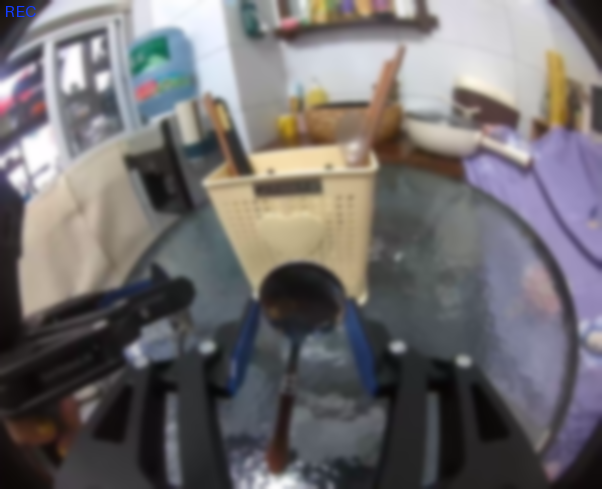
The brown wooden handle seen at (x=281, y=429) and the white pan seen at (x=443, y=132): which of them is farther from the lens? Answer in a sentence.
Of the brown wooden handle seen at (x=281, y=429) and the white pan seen at (x=443, y=132), the more remote from the camera is the white pan.
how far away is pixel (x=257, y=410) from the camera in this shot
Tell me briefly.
Pixel (x=257, y=410) lies at roughly 6.6 in from the camera.
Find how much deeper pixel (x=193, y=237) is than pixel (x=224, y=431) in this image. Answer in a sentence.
The additional distance from the camera to pixel (x=193, y=237), beyond pixel (x=224, y=431), is 10.8 in.
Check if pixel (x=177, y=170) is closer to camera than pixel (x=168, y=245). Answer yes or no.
No
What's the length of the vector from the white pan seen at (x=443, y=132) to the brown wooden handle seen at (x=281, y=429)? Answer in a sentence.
The Euclidean distance from the white pan seen at (x=443, y=132) to the brown wooden handle seen at (x=281, y=429) measures 29.0 in.
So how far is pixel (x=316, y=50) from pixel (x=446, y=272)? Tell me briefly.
The estimated distance from pixel (x=446, y=272) to pixel (x=316, y=50) is 45.6 in.
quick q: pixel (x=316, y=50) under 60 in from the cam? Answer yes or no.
Yes
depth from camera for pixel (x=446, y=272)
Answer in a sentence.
The estimated depth of pixel (x=446, y=272) from the camera is 10.3 in.
